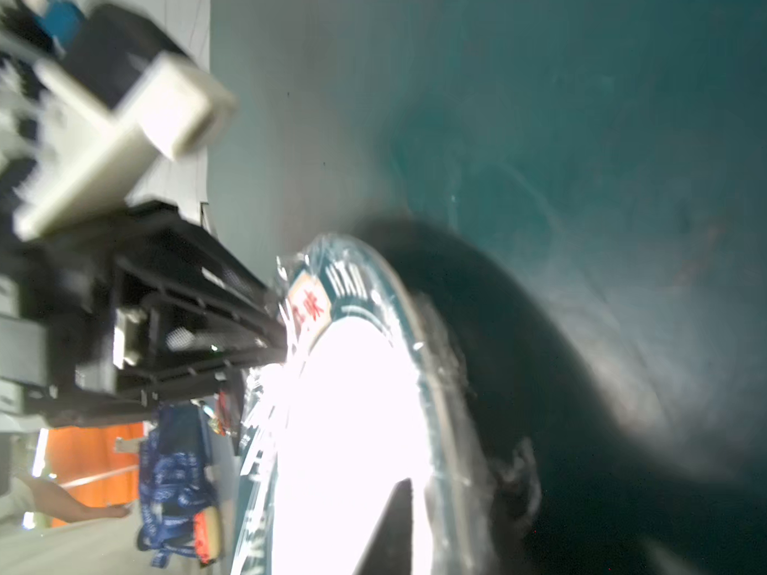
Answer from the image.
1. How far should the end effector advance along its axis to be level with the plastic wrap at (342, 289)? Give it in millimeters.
60 millimeters
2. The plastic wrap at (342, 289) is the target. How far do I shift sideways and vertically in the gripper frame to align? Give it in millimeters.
36 millimeters to the left, then 30 millimeters up
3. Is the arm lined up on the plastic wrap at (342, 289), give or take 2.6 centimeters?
no
